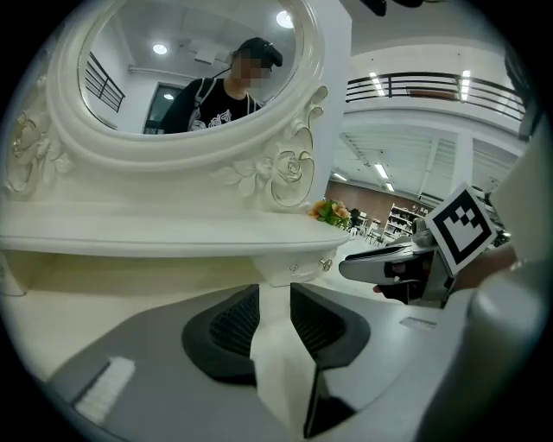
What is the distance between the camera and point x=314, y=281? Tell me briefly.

The camera depth at point x=314, y=281 is 22.5 centimeters.

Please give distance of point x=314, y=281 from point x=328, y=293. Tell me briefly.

Point x=314, y=281 and point x=328, y=293 are 15.7 centimeters apart.

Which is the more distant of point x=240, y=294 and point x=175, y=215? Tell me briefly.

For point x=240, y=294 versus point x=175, y=215, the deeper object is point x=175, y=215.

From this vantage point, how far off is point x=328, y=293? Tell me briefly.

In camera coordinates, point x=328, y=293 has a depth of 8.5 centimeters.

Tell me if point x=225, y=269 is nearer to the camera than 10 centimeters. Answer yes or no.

no

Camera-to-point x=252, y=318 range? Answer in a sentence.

Relative to the camera, point x=252, y=318 sits at a depth of 9.1 centimeters.

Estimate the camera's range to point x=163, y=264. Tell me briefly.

The z-distance from the camera to point x=163, y=264 is 15.7 centimeters.

